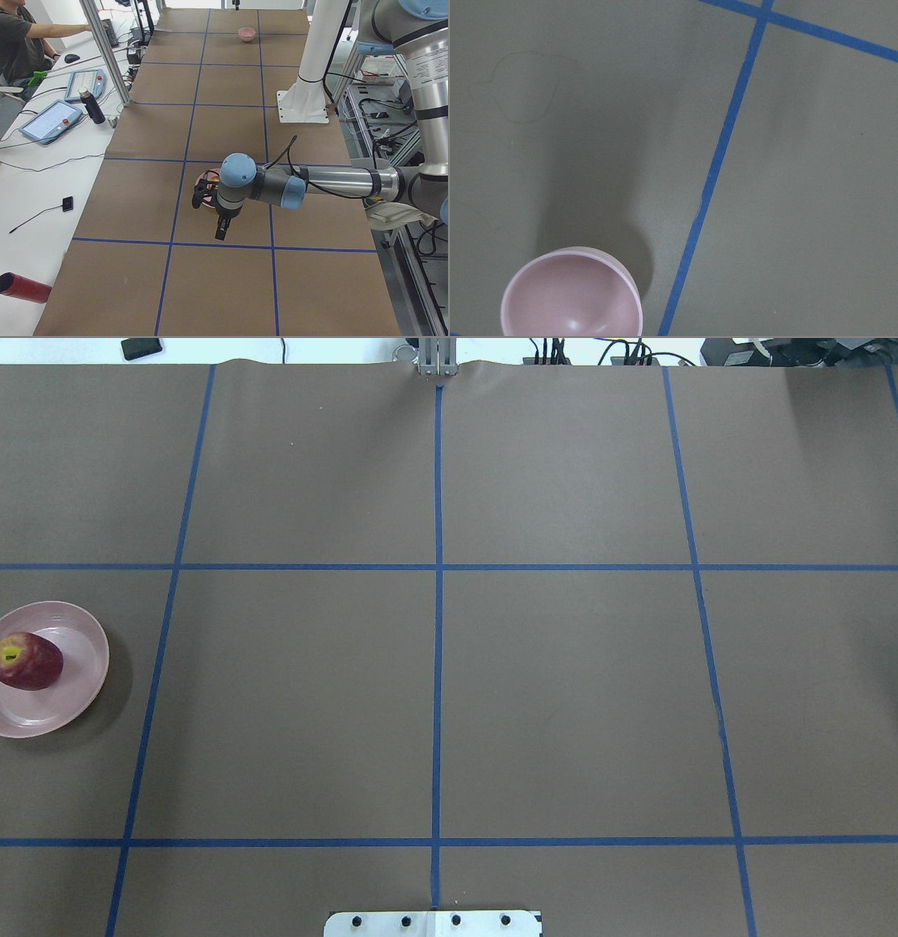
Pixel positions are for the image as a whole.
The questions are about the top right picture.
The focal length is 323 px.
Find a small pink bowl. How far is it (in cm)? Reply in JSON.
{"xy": [570, 296], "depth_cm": 32.3}
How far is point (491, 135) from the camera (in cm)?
31.5
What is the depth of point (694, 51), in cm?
30.6
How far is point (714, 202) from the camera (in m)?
0.32
